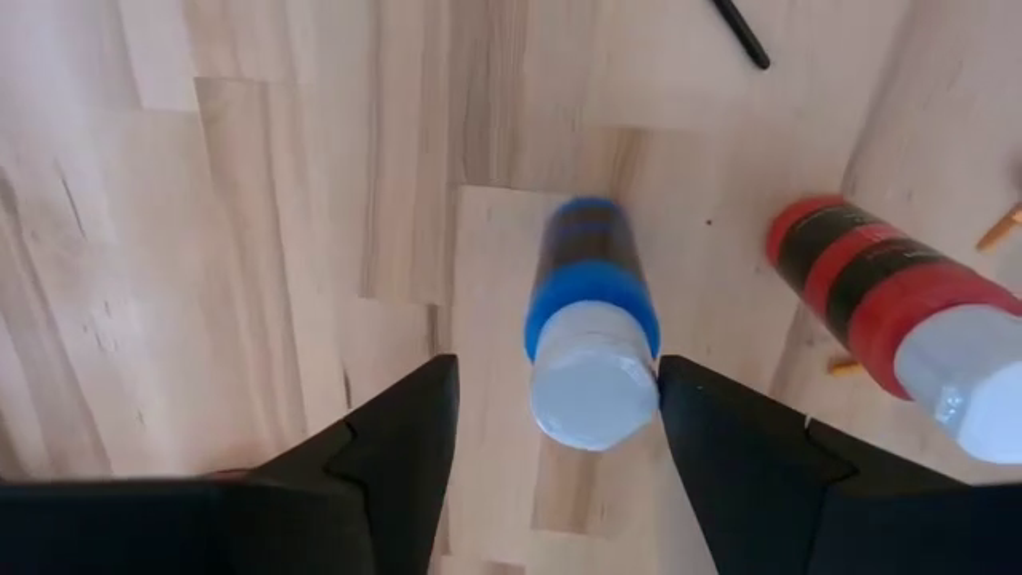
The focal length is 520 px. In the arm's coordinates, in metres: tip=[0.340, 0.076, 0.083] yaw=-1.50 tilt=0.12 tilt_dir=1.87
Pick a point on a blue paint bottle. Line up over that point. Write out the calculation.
Blue paint bottle: pixel (590, 321)
Where the gripper would land: (563, 382)
Error right in the image ≈ 0.006 m
Error up in the image ≈ 0.012 m
Image right, in the arm's axes = (cos(yaw), sin(yaw)) = (cos(-1.50), sin(-1.50)) = (0.071, -0.997)
Image up, in the arm's axes = (-sin(yaw), cos(yaw)) = (0.997, 0.071)
Move = error right * image right + error up * image up = 0.006 * (0.071, -0.997) + 0.012 * (0.997, 0.071) = (0.012, -0.005) m
Target = tip + move = (0.340, 0.076) + (0.012, -0.005) = (0.352, 0.071) m
Distance to move = sqrt(0.012^2 + (-0.005)^2) = 0.013 m
Lined up already (within 0.02 m)? 0.013 < 0.02, so yes
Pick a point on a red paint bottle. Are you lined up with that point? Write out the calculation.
Red paint bottle: pixel (887, 304)
Where the gripper would land: (563, 382)
Error right in the image ≈ 0.078 m
Error up in the image ≈ 0.010 m
Image right, in the arm's axes = (cos(yaw), sin(yaw)) = (cos(-1.50), sin(-1.50)) = (0.071, -0.997)
Image up, in the arm's axes = (-sin(yaw), cos(yaw)) = (0.997, 0.071)
Move = error right * image right + error up * image up = 0.078 * (0.071, -0.997) + 0.010 * (0.997, 0.071) = (0.016, -0.077) m
Target = tip + move = (0.340, 0.076) + (0.016, -0.077) = (0.356, -0.001) m
Distance to move = sqrt(0.016^2 + (-0.077)^2) = 0.079 m
Lined up (within 0.02 m)? 0.079 >= 0.02, so no
